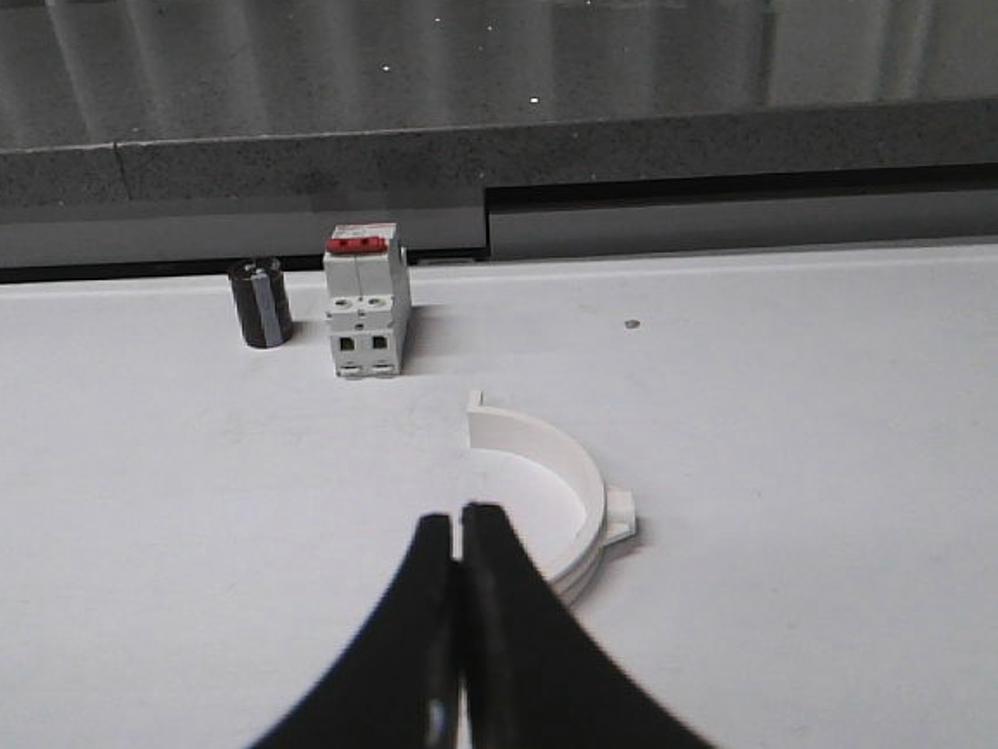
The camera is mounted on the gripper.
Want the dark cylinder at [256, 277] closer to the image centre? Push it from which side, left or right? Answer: left
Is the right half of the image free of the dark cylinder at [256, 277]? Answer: yes
